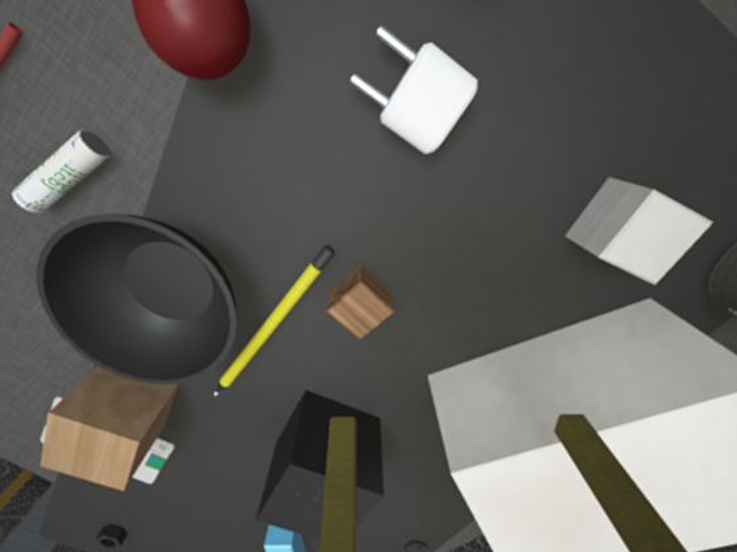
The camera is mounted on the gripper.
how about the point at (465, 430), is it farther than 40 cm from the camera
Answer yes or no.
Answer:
No.
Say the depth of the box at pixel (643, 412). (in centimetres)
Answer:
About 15.4 cm.
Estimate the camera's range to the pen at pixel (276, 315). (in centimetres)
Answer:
About 20.3 cm.
